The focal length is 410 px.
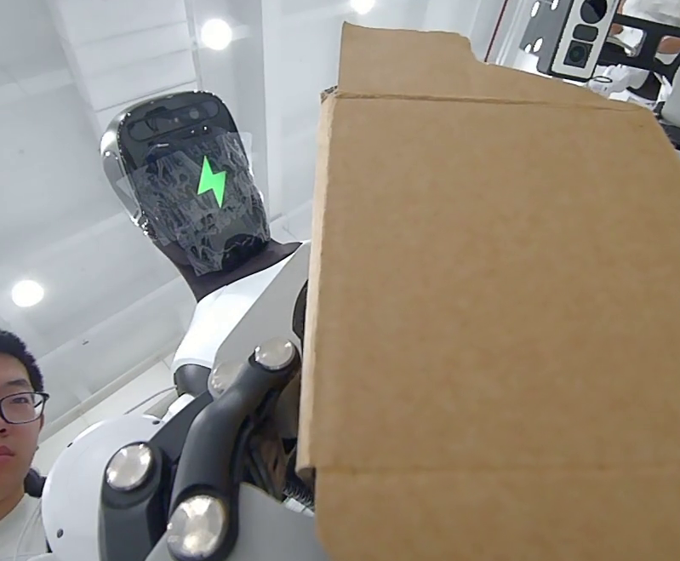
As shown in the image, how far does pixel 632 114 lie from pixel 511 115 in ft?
0.10

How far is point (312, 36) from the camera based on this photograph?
4235 millimetres

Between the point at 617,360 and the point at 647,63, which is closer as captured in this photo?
the point at 617,360

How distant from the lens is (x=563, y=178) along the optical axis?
0.08 metres

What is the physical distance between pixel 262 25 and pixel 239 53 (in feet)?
1.32

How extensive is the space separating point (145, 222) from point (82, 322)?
4700 millimetres

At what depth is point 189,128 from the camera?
47.6 centimetres

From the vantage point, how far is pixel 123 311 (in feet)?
15.07

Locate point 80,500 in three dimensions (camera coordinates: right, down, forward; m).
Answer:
(-0.202, 0.170, 0.329)

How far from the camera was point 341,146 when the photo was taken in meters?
0.09

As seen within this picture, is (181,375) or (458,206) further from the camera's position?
(181,375)

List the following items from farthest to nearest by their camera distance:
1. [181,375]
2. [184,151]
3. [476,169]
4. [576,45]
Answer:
1. [184,151]
2. [181,375]
3. [576,45]
4. [476,169]

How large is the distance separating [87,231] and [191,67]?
1.90m

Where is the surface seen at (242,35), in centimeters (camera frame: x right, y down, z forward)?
(-101.5, -247.1, 400.6)

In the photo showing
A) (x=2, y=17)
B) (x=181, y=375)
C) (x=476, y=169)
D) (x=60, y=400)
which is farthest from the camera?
(x=60, y=400)

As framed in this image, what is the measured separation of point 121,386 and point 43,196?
7.658 feet

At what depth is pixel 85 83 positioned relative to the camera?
11.568 feet

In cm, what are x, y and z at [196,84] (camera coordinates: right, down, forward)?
(-146.4, -195.5, 404.1)

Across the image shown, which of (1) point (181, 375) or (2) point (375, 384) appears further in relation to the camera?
(1) point (181, 375)

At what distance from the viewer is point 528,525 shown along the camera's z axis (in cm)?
5.4

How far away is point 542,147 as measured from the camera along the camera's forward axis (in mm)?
88

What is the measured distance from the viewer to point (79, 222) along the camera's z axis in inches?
156.14

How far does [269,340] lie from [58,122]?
4358mm
